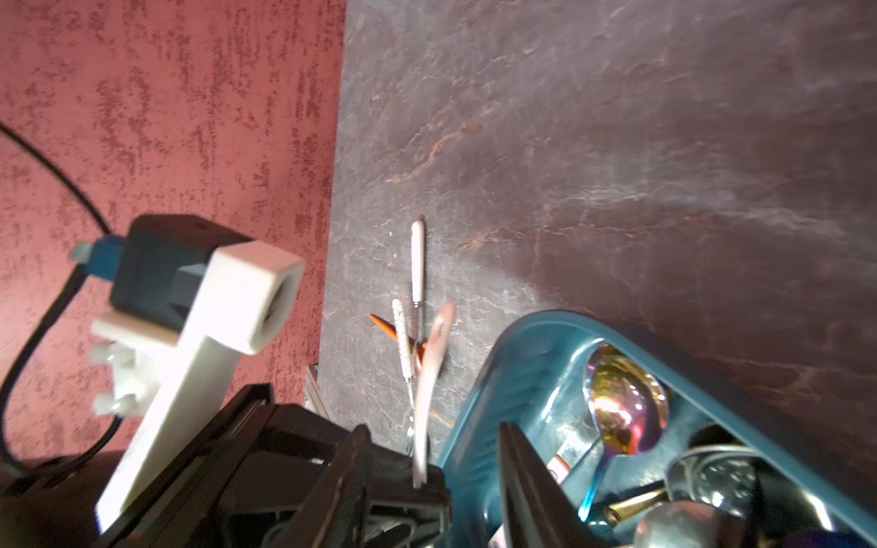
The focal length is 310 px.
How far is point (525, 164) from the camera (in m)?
0.233
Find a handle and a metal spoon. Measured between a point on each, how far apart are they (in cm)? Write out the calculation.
Handle: pixel (418, 234), depth ≈ 33.2 cm
Metal spoon: pixel (628, 404), depth ≈ 15.4 cm
Offset across the image ≈ 14.9 cm
Depth offset = 33.2 − 15.4 = 17.8 cm
Distance = √(offset across the image² + depth offset²) = √(14.9² + 17.8²) = 23.2 cm
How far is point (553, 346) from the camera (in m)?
0.187
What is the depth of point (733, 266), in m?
0.142
